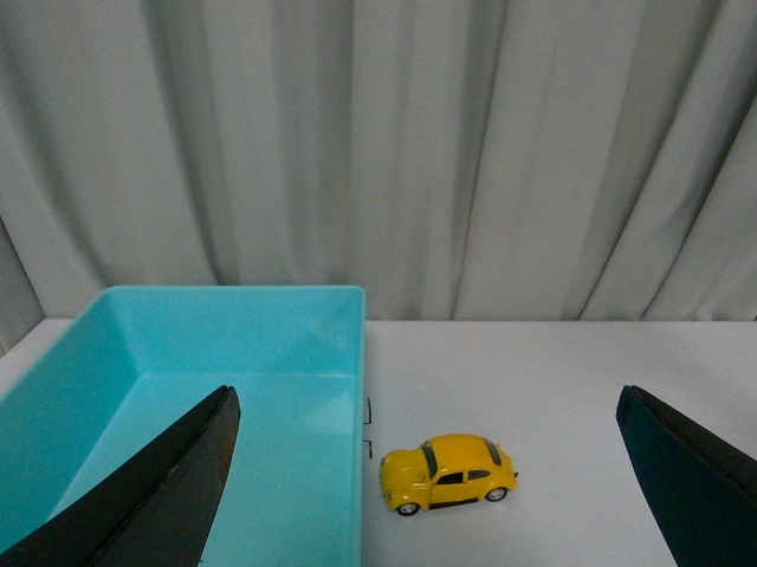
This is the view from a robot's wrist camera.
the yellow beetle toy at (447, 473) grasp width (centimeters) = 5
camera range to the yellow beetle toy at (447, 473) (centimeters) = 34
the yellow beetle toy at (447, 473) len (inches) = 4
